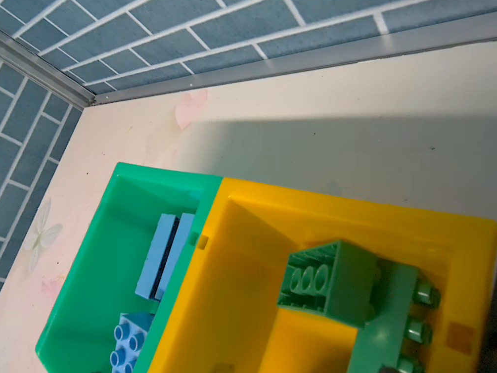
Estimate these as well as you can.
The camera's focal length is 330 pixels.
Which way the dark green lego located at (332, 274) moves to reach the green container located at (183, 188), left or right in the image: left.
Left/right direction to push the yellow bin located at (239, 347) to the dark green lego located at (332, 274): right.
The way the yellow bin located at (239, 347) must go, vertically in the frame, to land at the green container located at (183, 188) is up.
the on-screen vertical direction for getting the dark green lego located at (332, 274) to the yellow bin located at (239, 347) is down
